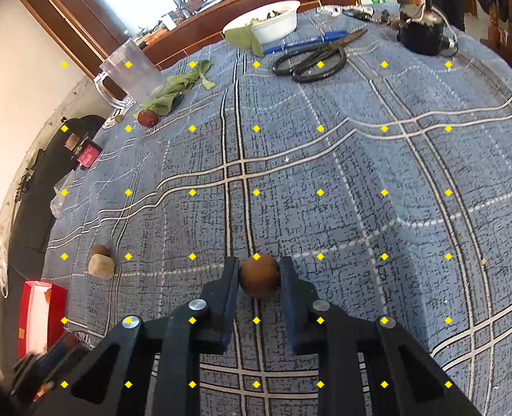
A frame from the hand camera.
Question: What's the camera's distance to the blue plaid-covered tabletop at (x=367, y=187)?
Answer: Approximately 12.2 centimeters.

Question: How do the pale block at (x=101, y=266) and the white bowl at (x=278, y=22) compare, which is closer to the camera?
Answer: The pale block.

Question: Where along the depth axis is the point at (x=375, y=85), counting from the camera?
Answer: Approximately 16.6 centimeters.

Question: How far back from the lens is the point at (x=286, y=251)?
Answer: Approximately 13.3 centimeters.

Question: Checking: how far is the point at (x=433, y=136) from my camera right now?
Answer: Approximately 12.0 centimeters.

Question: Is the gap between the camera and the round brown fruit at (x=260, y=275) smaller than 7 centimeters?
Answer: Nope.

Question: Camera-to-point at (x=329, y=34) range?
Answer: Approximately 23.7 centimeters.

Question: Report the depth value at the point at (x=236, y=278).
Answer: Approximately 10.2 centimeters.

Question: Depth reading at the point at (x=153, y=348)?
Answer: Approximately 6.5 centimeters.

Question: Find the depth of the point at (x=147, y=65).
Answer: Approximately 31.5 centimeters.

